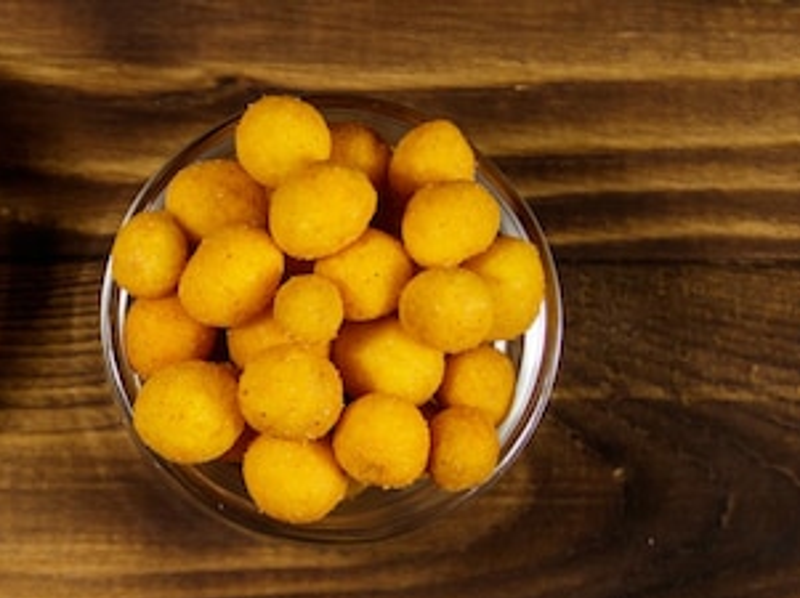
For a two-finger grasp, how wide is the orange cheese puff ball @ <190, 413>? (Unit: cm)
2.2 centimeters

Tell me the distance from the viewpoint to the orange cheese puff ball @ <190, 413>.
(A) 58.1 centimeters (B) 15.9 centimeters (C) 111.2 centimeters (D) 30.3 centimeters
A

